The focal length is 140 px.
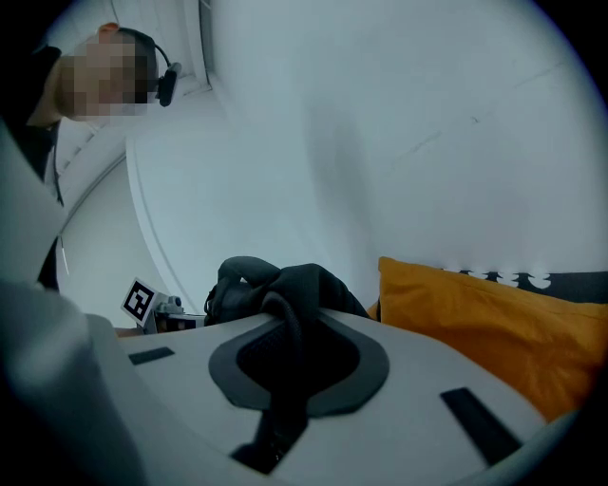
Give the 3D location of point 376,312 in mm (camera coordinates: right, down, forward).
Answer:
(255, 259, 450)

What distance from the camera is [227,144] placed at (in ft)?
3.00

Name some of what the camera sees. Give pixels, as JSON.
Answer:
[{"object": "orange back cushion", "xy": [484, 312]}]

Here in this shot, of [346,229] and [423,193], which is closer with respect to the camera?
[423,193]

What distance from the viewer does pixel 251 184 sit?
37.65 inches

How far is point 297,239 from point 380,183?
0.73m

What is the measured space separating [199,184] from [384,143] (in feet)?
3.64

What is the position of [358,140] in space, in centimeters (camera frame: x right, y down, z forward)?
(14.9, -28.0, 34.0)

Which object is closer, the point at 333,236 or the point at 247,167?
the point at 333,236

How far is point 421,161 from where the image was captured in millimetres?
236

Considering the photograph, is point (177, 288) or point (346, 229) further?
point (177, 288)

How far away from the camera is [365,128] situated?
0.996 feet

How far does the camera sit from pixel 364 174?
1.283ft

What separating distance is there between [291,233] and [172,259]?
868 mm

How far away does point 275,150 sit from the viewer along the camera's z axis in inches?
28.75

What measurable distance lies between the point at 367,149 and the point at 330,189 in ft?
0.80

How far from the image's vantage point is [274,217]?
993mm

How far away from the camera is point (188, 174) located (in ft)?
2.71
